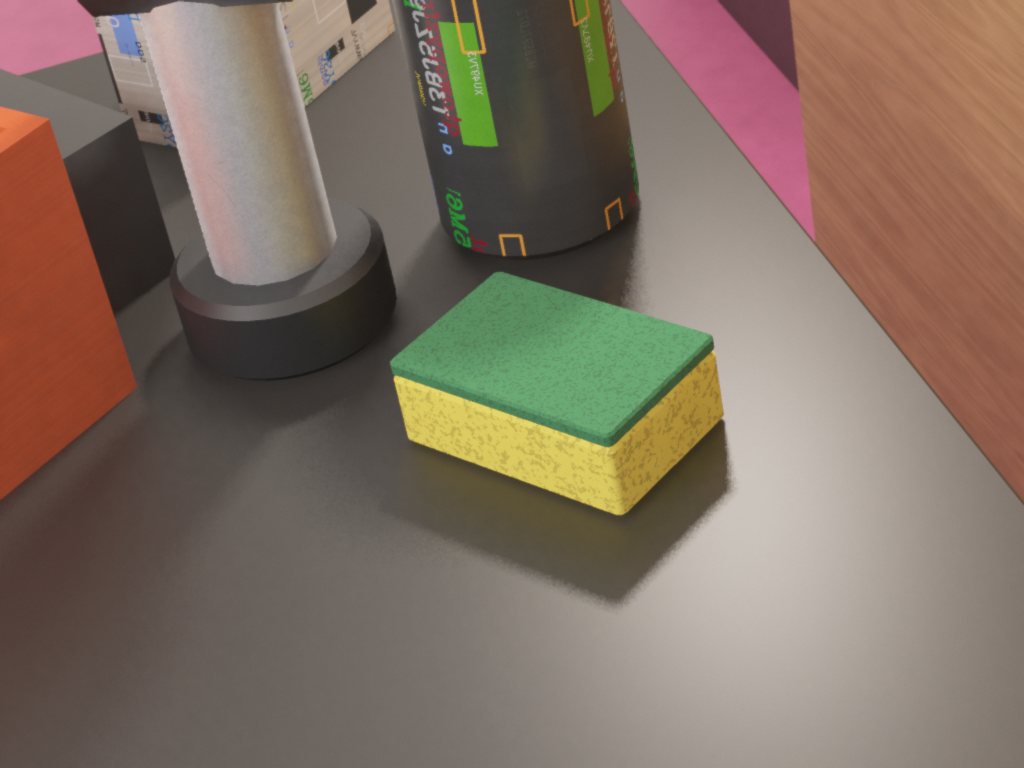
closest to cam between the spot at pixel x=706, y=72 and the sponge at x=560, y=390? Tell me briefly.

The sponge at x=560, y=390, I think.

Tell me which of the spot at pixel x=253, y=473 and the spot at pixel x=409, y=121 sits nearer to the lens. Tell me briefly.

Pretty sure it's the spot at pixel x=253, y=473.

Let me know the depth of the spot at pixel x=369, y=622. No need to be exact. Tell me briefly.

747 mm from the camera.

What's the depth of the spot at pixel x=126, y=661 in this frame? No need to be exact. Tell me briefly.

The depth is 752 mm.

